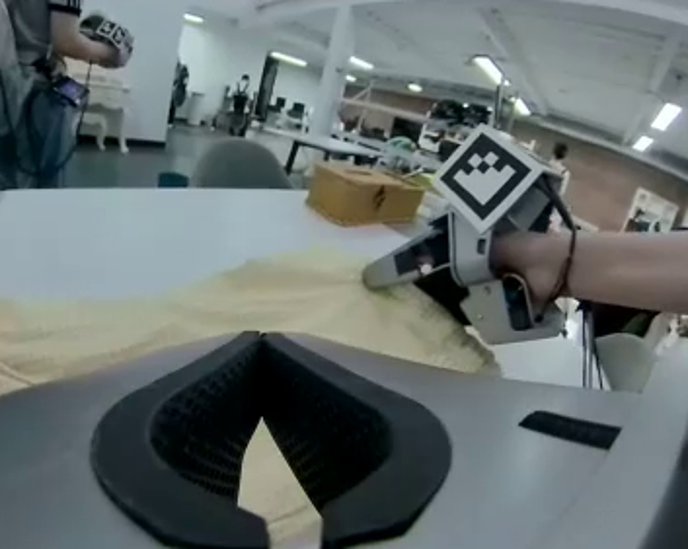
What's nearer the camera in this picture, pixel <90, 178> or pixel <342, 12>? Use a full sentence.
Checking pixel <90, 178> against pixel <342, 12>, the one with less depth is pixel <90, 178>.
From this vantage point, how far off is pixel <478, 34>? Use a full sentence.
The distance between the lens and pixel <478, 34> is 10.1 ft.
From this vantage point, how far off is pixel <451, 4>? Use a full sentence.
Measured from the camera, pixel <451, 4> is 7.4 ft away.
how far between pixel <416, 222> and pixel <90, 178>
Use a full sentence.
Between pixel <416, 222> and pixel <90, 178>, the distance is 8.2 ft.
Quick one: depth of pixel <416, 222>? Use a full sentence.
The distance between the lens and pixel <416, 222> is 2.6 ft.
